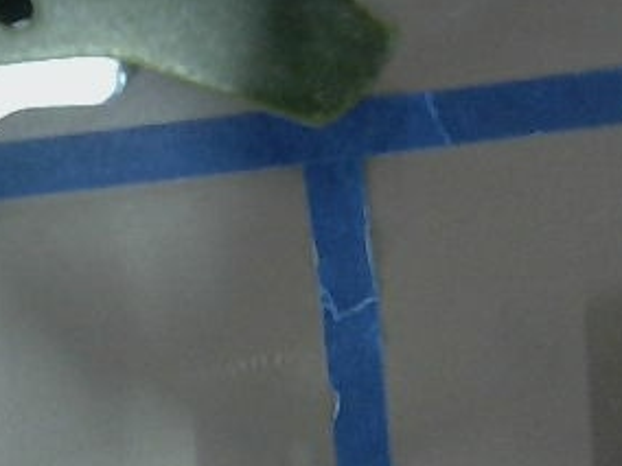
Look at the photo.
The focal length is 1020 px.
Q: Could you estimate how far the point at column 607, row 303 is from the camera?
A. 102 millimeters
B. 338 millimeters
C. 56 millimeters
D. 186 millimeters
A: D.
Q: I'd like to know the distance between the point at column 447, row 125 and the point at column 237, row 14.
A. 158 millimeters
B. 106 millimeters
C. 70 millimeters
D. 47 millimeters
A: D.
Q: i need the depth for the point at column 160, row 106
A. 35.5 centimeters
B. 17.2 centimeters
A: B.
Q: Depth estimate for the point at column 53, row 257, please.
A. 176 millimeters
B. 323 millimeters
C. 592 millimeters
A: A.
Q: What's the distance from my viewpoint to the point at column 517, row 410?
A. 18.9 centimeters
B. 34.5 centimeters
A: A.
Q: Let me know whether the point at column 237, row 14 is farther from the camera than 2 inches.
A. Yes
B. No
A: A.
